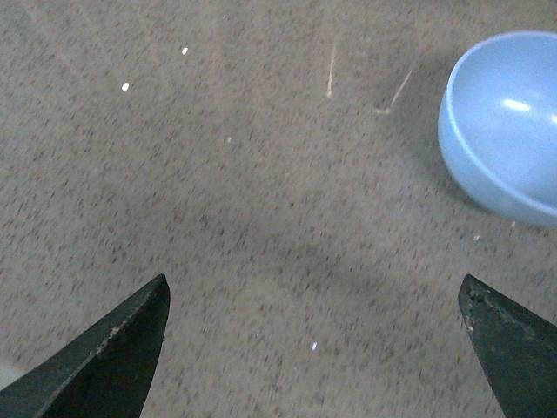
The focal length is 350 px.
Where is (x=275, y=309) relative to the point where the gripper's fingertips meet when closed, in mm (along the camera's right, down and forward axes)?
(-11, 35, 106)

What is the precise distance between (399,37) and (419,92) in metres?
0.06

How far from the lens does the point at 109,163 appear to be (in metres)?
0.25

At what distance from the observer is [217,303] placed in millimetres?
208

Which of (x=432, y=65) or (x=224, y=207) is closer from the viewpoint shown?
(x=224, y=207)

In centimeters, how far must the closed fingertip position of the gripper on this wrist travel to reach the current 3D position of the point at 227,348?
11.8

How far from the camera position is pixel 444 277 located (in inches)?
8.54

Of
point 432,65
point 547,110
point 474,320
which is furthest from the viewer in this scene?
point 432,65

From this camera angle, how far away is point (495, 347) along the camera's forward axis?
86 mm

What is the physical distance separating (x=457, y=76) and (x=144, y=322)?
0.754ft

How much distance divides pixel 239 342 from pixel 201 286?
0.04 metres

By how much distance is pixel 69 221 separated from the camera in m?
0.23

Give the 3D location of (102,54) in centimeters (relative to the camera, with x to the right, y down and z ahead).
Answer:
(-14.9, -13.5, 29.1)

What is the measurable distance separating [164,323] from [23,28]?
34.1 centimetres

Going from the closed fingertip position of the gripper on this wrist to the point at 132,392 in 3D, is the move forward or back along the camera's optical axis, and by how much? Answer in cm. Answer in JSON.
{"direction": "back", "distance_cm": 2.2}

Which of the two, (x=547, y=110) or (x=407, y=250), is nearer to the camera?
(x=407, y=250)

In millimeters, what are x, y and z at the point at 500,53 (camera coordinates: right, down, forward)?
(152, -109, 234)

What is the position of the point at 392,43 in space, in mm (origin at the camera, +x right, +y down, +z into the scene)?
(99, -148, 300)

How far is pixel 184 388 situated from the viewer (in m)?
0.19

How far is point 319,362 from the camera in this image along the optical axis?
0.643ft

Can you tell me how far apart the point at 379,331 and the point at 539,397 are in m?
0.13

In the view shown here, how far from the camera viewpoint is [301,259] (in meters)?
0.22

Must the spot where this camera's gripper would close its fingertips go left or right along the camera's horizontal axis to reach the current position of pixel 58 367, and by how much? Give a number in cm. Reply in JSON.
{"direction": "left", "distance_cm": 5.0}

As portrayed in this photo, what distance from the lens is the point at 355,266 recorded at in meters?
0.22

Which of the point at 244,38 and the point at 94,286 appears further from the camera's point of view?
the point at 244,38

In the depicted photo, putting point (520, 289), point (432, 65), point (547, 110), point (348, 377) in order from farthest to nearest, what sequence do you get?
point (432, 65), point (547, 110), point (520, 289), point (348, 377)

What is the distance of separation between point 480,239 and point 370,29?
0.674ft
